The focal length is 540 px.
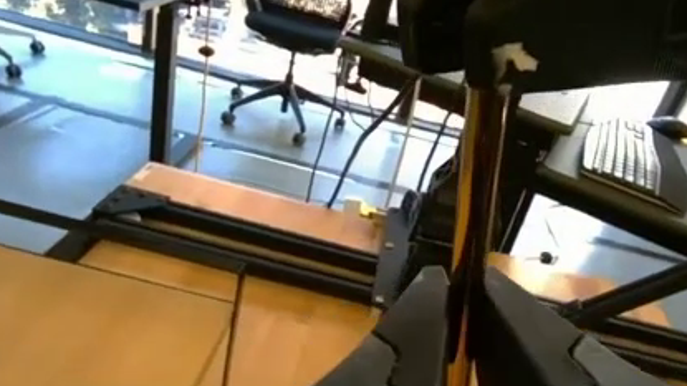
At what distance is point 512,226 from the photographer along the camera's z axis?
98.1 centimetres

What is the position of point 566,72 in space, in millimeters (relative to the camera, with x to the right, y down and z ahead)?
(30, -16, 69)

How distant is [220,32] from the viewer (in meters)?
3.26

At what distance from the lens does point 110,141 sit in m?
2.53

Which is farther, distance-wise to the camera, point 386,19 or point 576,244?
point 576,244

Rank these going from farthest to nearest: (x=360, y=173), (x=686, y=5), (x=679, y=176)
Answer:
(x=360, y=173)
(x=679, y=176)
(x=686, y=5)

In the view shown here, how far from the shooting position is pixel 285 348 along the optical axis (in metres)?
0.52

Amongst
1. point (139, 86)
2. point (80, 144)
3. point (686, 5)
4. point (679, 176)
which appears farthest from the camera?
point (139, 86)

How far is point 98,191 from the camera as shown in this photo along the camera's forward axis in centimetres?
217.3

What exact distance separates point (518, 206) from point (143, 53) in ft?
10.21

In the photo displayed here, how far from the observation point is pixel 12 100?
2.67 meters

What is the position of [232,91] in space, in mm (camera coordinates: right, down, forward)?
(-634, -588, 3226)

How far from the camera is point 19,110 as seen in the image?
8.516ft

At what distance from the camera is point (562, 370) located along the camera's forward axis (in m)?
0.06

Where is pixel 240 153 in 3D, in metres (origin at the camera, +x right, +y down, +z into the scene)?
(-0.488, -0.192, 2.682)

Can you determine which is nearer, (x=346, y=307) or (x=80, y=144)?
(x=346, y=307)

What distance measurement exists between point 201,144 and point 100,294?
2390 millimetres

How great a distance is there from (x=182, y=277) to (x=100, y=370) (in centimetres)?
29.3

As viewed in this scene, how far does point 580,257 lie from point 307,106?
5.919ft

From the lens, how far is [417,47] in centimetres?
7.2

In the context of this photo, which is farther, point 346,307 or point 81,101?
point 81,101

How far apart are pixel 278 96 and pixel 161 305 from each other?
299.9 cm

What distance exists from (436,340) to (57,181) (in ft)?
7.78
